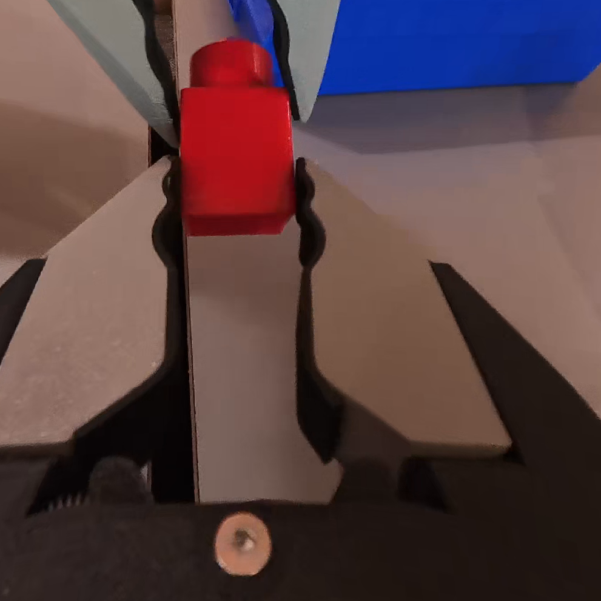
Straight-line distance, the spot at 464,330 to the grey table located at 478,225? Around 24.3 cm
What's the camera's distance to the spot at 93,26? Around 10.3 cm
What's the z-distance of the grey table located at 478,225 from the camera? Around 31.0 cm
Which is further off, the spot at 464,330 or the spot at 136,148? The spot at 136,148
how about the spot at 73,236, is it farther than 7 cm from the camera Yes
Can you tell me whether the spot at 49,17 or the spot at 421,495 is closer to the camera? The spot at 421,495
If I'm looking through this camera, how far away is the spot at 511,416? Around 7.5 cm
The spot at 511,416 from the spot at 49,17, distance? Around 39.3 cm
